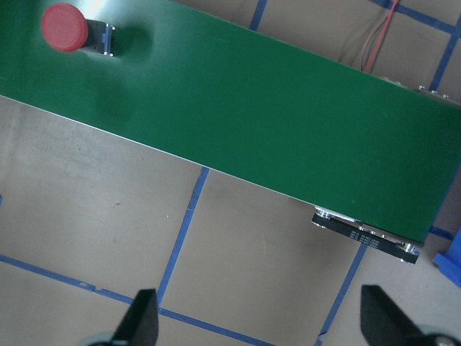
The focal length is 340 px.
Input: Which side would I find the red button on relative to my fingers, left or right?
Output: Left
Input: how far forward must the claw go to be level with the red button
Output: 14.6 centimetres
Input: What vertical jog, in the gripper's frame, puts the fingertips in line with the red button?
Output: 16.7 centimetres up
